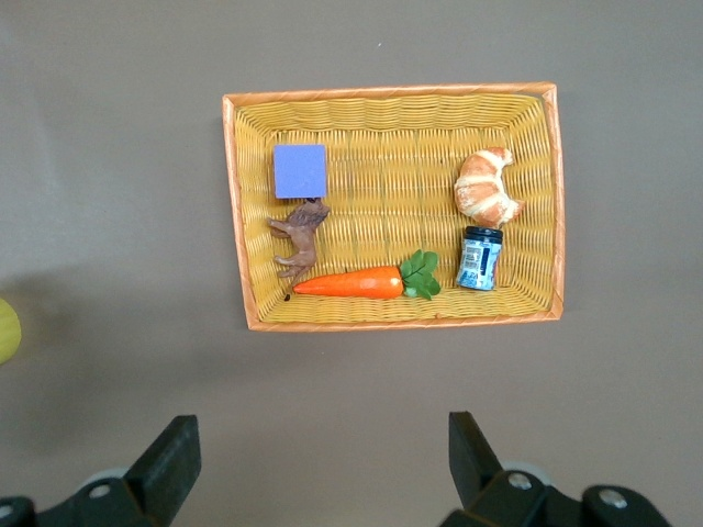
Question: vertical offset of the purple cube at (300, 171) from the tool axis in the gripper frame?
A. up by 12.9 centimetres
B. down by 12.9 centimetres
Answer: A

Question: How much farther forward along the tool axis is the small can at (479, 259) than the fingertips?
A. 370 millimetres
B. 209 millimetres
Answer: A

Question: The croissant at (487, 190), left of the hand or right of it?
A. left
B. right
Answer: B

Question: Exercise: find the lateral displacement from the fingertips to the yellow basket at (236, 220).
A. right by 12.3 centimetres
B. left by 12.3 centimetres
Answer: B

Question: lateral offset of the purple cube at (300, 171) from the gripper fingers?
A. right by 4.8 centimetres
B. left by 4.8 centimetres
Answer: B

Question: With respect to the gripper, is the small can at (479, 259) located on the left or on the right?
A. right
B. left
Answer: A

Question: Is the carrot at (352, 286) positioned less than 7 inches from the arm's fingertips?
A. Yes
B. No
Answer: B

